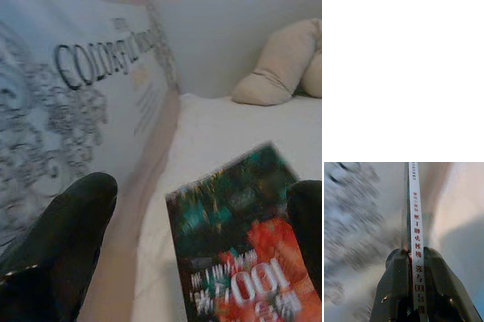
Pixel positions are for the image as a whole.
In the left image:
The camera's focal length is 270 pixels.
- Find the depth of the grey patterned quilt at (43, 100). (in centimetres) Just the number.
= 29.7
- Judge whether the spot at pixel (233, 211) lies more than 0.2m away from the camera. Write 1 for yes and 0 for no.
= 1
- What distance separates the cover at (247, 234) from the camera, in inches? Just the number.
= 9.9
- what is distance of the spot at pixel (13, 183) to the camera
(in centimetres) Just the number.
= 23.1
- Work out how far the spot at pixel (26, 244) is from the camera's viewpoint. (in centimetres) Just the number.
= 6.4
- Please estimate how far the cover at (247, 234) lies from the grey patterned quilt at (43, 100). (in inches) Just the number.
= 9.8
